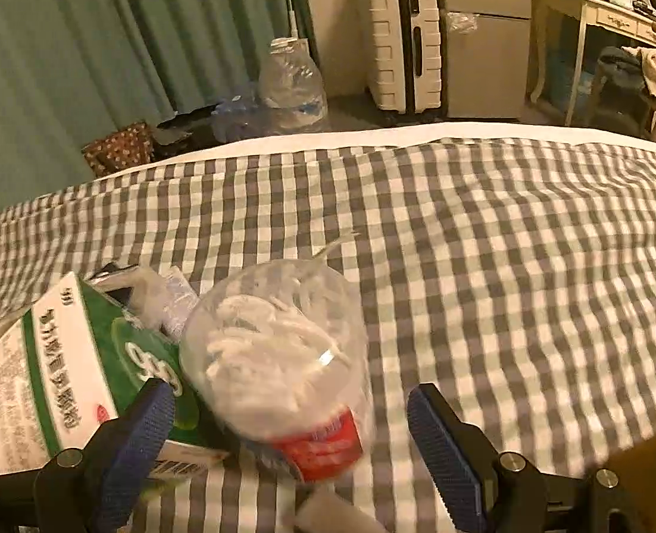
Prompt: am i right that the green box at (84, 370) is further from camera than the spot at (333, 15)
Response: nope

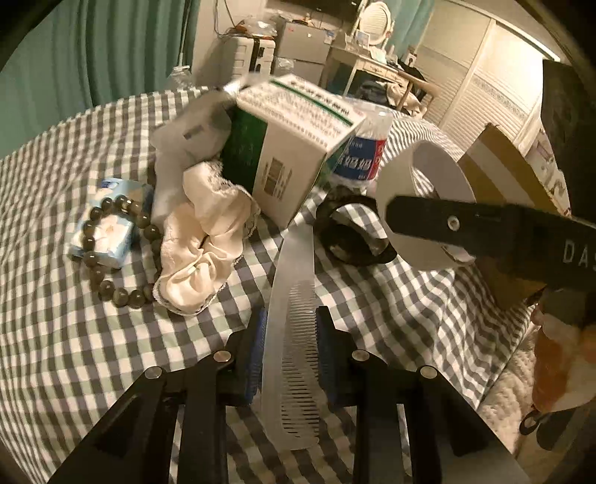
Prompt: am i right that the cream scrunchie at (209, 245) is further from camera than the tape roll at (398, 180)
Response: yep

